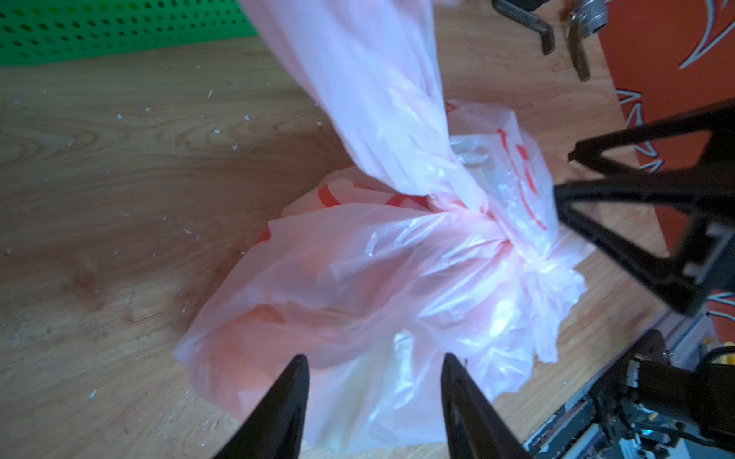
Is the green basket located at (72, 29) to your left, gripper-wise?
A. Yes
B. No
A
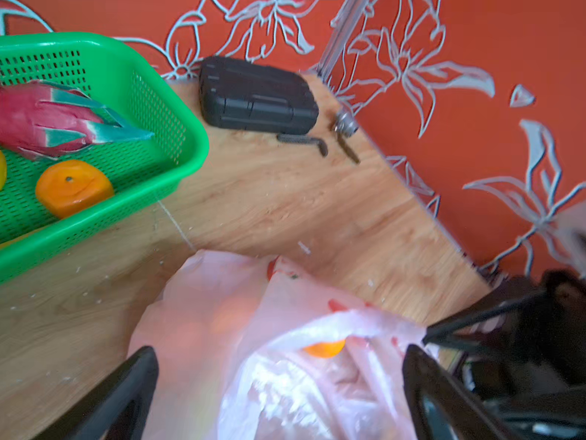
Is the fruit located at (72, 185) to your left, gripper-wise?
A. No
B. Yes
B
